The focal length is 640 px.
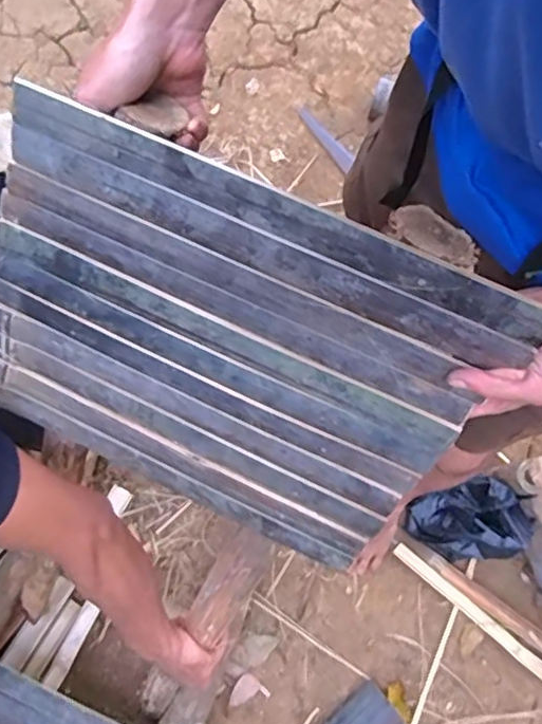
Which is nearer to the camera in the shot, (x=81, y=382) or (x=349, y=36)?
(x=81, y=382)

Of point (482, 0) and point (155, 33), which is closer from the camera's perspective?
point (482, 0)

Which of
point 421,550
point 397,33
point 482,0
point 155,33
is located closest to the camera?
point 482,0

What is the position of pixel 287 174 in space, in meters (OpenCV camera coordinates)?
(0.038, -0.442, 1.480)

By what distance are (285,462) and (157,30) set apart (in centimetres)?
36.2

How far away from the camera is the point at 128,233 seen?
47.2 centimetres

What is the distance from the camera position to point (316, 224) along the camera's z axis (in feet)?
1.398

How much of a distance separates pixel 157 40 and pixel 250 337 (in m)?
0.222

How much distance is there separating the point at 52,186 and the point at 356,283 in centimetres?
23.7

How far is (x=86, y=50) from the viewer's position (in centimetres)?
159.8

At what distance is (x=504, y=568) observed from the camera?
126.9cm

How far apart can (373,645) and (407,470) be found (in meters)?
0.784

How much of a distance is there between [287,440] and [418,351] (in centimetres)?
15.0

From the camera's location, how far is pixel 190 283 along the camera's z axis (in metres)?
0.485

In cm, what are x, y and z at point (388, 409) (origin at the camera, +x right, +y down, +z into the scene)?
(9.1, 3.6, 50.7)

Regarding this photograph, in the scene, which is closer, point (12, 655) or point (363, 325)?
point (363, 325)

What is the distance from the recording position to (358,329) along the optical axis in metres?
0.472

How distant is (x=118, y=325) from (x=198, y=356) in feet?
0.241

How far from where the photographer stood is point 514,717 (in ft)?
3.872

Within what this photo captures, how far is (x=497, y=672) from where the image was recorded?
1.203 metres

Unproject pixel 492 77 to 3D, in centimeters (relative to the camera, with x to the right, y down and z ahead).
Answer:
(12.0, -15.5, 34.4)

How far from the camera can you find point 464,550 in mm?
1198

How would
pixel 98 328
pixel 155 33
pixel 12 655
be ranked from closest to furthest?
1. pixel 155 33
2. pixel 98 328
3. pixel 12 655
